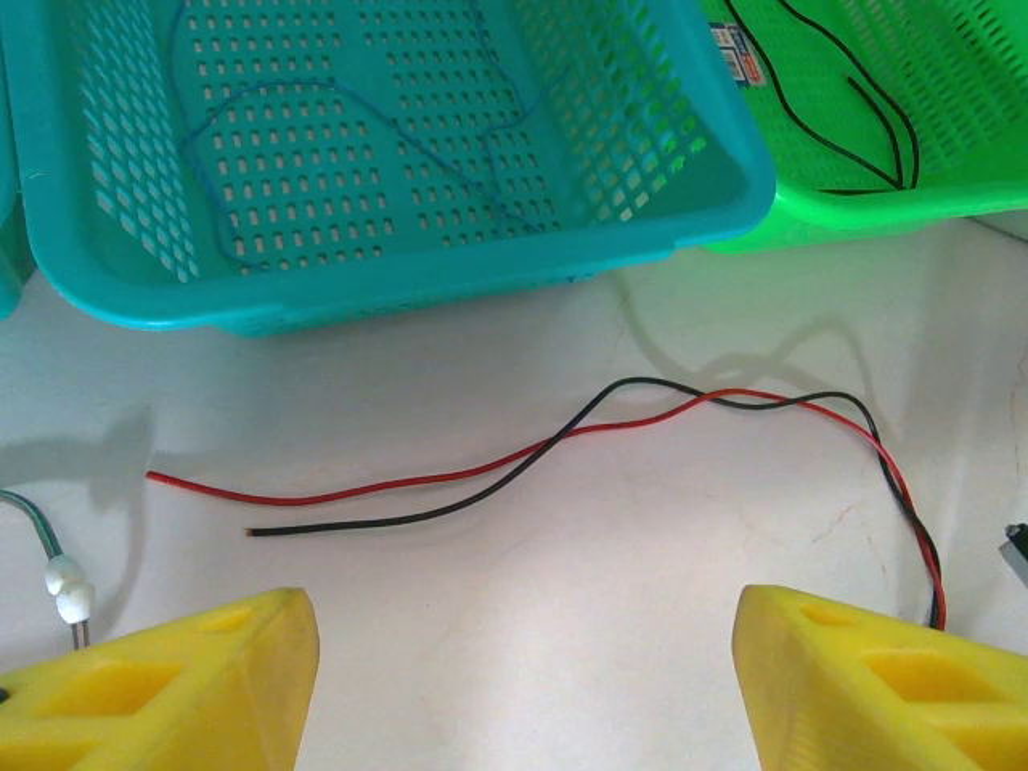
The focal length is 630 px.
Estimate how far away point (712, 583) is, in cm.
30.7
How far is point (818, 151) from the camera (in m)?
0.422
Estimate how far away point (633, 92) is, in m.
0.305
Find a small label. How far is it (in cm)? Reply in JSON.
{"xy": [747, 68], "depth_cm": 42.9}
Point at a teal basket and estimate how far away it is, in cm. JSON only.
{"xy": [595, 127], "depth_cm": 33.3}
